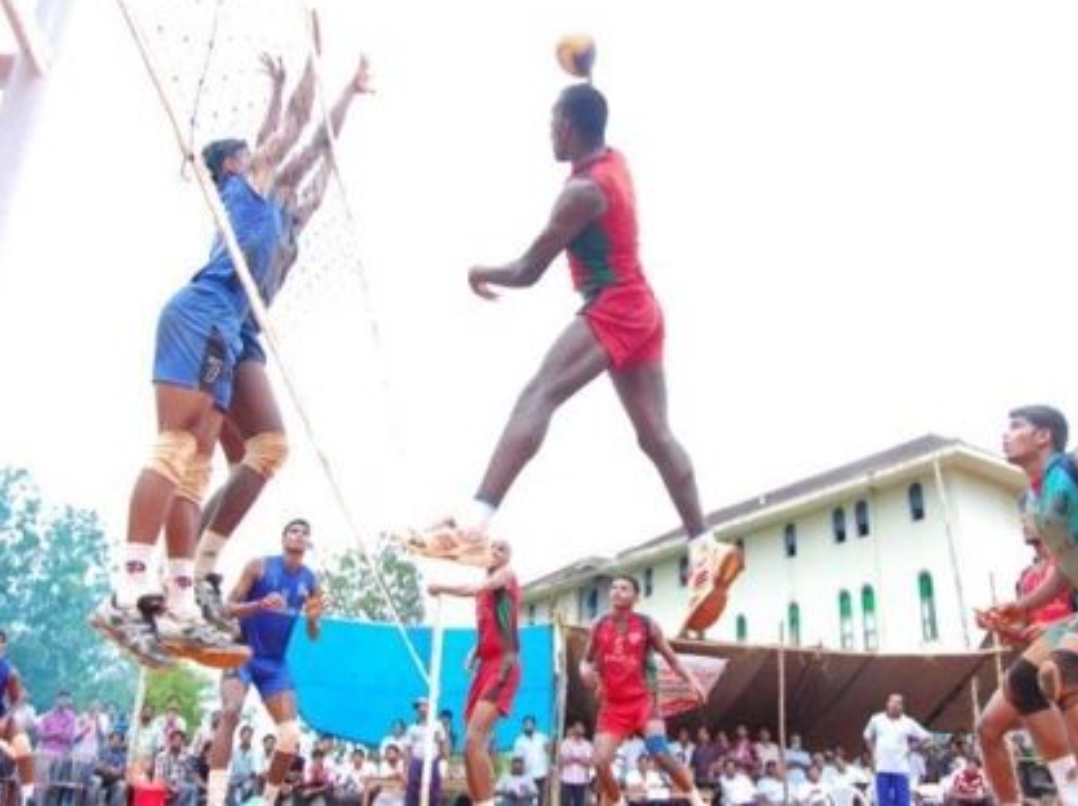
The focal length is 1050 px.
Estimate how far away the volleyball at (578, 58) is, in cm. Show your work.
Endpoints: (578, 33), (578, 78)
Actual span: about 19.3 cm
Span in pixels = 78 - 33 = 45 px
Distance = focal length * actual span / span in pixels = 1050 * 19.3 / 45 = 450.3 cm
